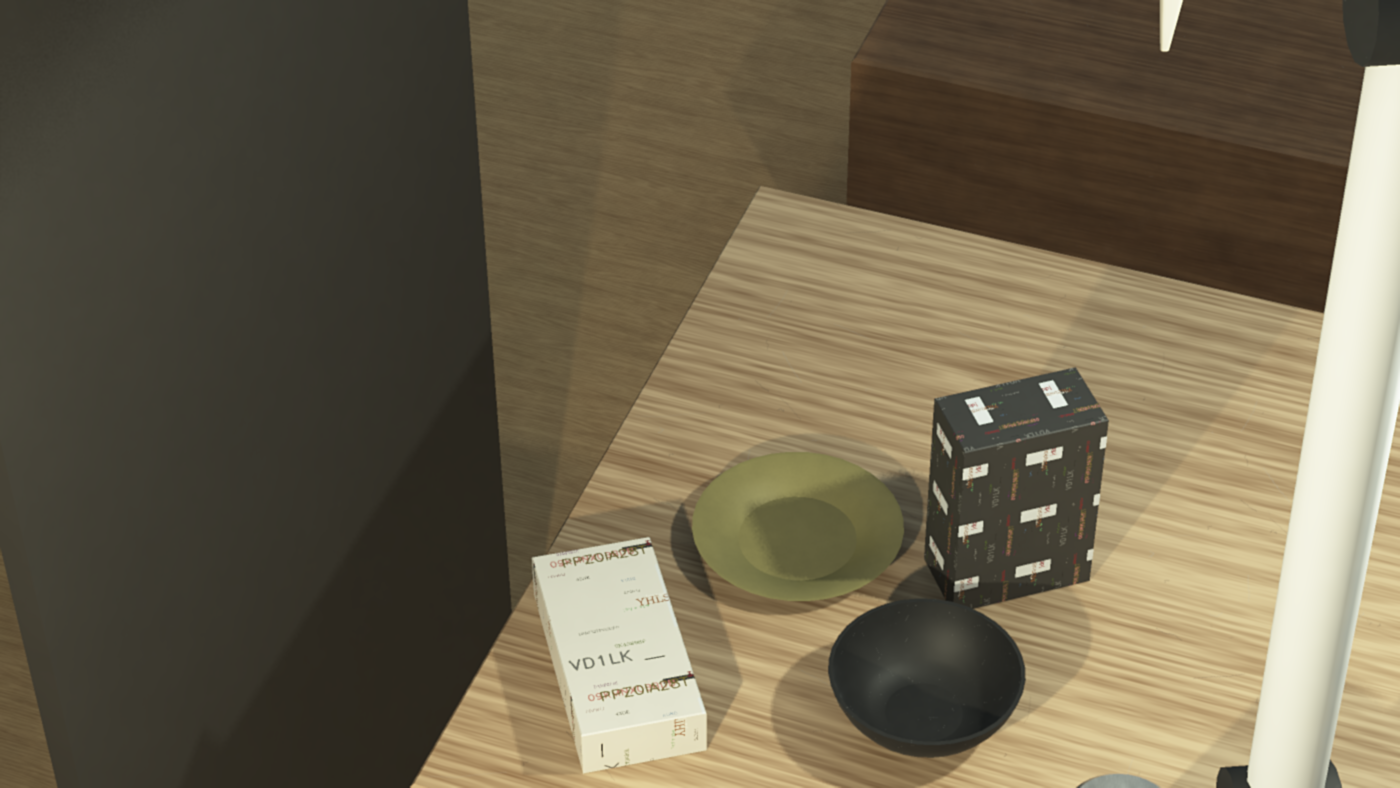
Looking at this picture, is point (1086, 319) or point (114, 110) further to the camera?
point (1086, 319)

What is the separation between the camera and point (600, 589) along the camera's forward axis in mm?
2038

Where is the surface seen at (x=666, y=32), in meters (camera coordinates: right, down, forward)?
(-0.046, -0.494, 3.986)

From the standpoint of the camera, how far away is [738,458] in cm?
219.3

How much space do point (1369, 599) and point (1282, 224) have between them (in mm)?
1230

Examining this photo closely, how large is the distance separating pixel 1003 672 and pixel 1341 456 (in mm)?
455

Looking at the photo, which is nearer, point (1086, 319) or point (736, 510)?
point (736, 510)

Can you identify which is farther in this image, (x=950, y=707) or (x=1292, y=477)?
(x=1292, y=477)

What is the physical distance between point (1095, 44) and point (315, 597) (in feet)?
4.333

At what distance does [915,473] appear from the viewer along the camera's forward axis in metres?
2.179

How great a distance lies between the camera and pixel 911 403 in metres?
2.237

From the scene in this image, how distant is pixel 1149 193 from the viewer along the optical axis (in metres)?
3.290

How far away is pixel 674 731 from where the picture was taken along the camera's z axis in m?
1.958

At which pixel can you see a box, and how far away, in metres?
[618,655], 1.992 metres

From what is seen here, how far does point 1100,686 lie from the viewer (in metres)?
2.020

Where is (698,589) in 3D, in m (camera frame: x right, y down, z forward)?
(-0.001, 0.140, 2.092)

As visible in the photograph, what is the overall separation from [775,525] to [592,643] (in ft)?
0.656

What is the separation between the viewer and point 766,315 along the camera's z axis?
7.593 ft
